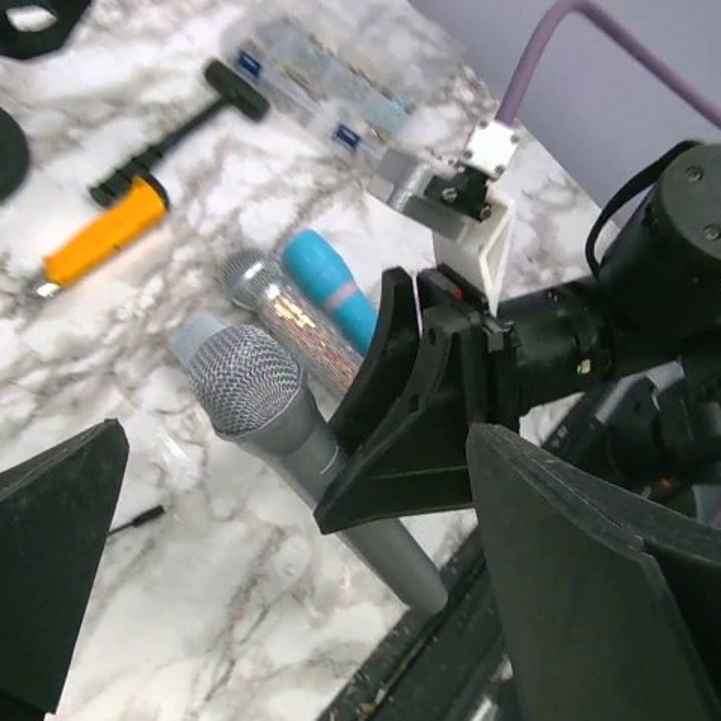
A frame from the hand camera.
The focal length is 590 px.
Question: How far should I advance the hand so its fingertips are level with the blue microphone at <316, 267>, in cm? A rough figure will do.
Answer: The remaining forward travel before the fingers are even with the blue microphone at <316, 267> is 31 cm.

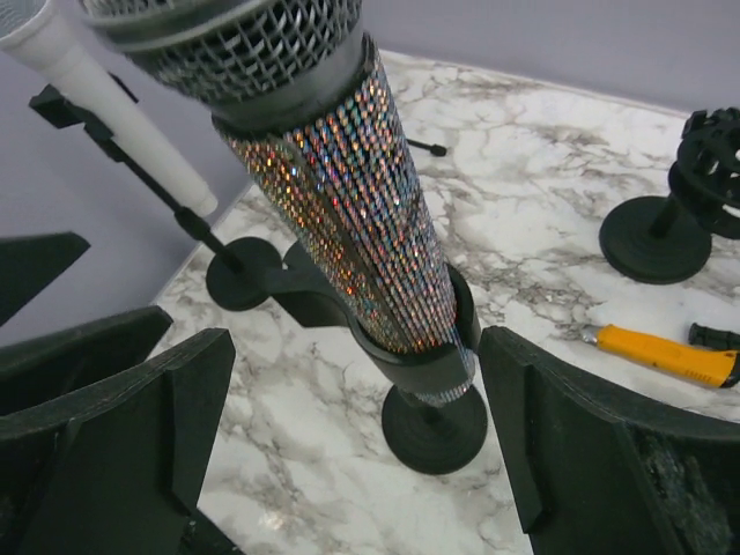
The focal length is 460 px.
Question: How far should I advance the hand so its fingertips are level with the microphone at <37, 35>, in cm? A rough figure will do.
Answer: The remaining forward travel before the fingers are even with the microphone at <37, 35> is 22 cm.

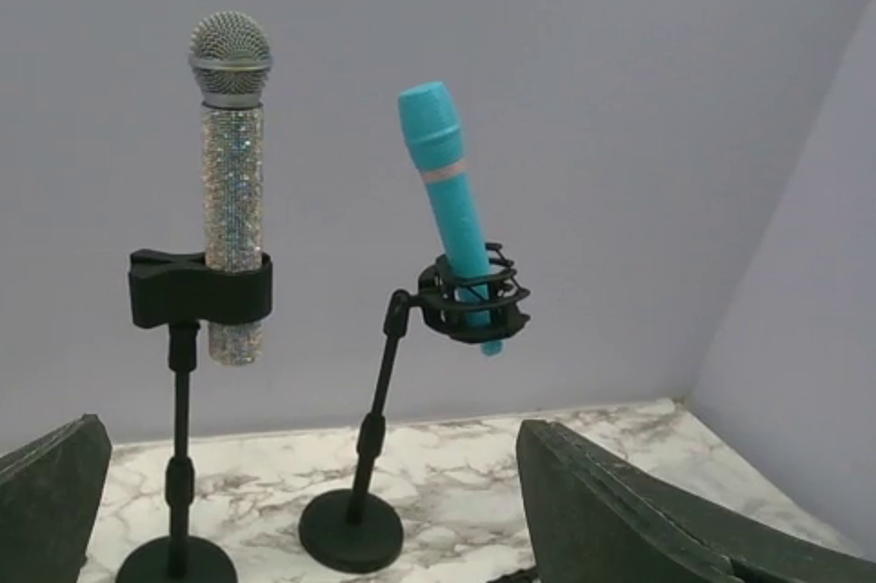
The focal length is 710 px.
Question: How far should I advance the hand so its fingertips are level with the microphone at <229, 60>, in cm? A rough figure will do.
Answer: The remaining forward travel before the fingers are even with the microphone at <229, 60> is 32 cm.

